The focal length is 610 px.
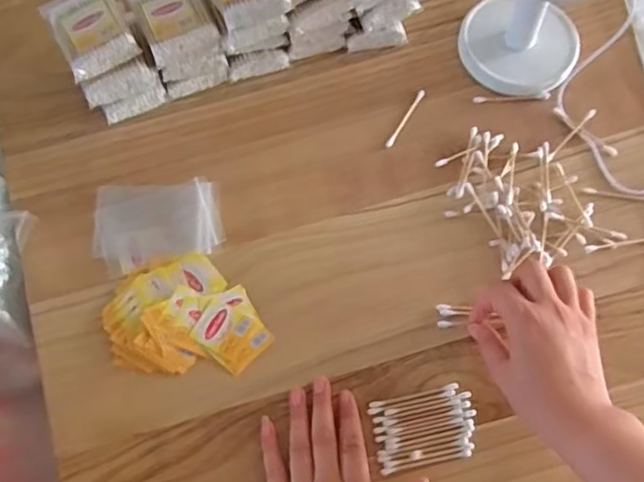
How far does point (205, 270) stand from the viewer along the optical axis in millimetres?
523

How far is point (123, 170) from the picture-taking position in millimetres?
567

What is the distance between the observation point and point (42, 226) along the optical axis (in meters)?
0.543

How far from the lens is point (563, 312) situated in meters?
0.437

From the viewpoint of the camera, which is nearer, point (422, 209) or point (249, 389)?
point (249, 389)

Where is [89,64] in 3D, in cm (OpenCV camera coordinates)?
(-19.3, -14.2, 54.5)

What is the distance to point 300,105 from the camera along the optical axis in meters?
0.602

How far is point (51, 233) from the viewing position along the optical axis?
1.771ft

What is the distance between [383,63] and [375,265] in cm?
21.6

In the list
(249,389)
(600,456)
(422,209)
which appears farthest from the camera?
(422,209)

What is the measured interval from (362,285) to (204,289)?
5.26 inches

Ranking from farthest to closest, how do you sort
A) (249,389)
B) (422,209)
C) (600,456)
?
(422,209)
(249,389)
(600,456)

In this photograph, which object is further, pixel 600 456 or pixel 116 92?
pixel 116 92

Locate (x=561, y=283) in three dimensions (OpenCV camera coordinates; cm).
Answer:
(18.4, 3.5, 45.9)

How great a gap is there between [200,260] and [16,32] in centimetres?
29.8

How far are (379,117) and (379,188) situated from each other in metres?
0.076

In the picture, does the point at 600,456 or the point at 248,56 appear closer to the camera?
the point at 600,456

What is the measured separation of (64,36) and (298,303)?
0.301 meters

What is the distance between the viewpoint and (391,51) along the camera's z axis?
2.063 ft

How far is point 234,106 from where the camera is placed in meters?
0.600

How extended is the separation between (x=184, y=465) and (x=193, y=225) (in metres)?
0.203

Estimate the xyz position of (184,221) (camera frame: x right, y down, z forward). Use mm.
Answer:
(-118, -13, 542)

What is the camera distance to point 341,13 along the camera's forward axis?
1.937 ft
